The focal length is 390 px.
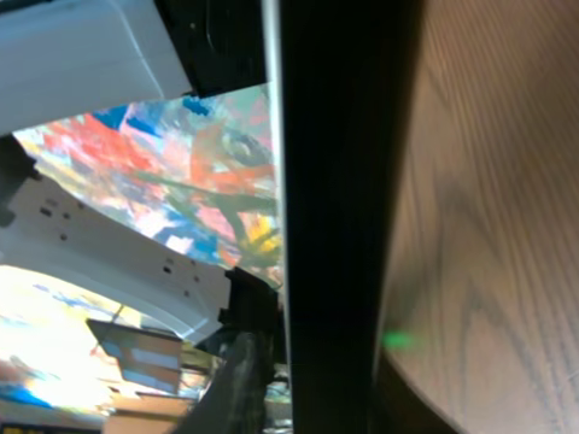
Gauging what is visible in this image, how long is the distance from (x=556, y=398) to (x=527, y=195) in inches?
4.39

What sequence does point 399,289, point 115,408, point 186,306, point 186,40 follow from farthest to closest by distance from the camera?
1. point 115,408
2. point 399,289
3. point 186,306
4. point 186,40

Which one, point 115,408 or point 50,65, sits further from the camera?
point 115,408

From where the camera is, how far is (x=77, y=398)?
3525 mm

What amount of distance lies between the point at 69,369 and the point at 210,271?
10.199 feet

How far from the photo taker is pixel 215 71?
0.18 meters

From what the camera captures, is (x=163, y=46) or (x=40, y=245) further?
(x=40, y=245)

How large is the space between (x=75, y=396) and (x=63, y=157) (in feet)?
10.54

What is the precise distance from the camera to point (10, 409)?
4.14 meters

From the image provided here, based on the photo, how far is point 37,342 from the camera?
2.45 m

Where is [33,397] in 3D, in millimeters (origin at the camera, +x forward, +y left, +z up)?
(3617, 2384, -1679)

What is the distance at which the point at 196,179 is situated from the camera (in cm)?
111.0

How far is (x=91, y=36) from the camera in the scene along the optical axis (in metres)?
0.18

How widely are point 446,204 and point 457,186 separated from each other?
1.8cm

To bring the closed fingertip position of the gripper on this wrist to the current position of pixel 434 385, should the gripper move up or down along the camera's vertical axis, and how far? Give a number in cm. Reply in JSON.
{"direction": "down", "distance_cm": 9.0}

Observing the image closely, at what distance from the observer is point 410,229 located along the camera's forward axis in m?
0.37

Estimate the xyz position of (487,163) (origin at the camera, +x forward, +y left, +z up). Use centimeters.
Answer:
(27.6, -14.1, 3.8)

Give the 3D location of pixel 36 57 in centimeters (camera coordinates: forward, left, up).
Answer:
(18.3, 11.9, 7.5)

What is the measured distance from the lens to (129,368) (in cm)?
213.4

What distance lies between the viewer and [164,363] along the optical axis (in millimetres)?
2039

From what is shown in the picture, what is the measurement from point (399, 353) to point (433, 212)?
0.13 meters

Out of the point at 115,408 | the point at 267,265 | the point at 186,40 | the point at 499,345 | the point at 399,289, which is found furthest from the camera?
the point at 115,408

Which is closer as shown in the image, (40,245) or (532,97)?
(532,97)

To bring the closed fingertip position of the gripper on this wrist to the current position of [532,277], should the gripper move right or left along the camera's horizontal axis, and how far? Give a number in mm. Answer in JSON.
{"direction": "right", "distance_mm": 138}

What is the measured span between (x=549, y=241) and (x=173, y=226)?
1203 millimetres

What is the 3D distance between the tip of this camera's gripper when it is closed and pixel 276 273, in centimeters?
139.4

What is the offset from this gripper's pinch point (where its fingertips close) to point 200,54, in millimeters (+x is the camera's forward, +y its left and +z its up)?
(84, 40, 109)
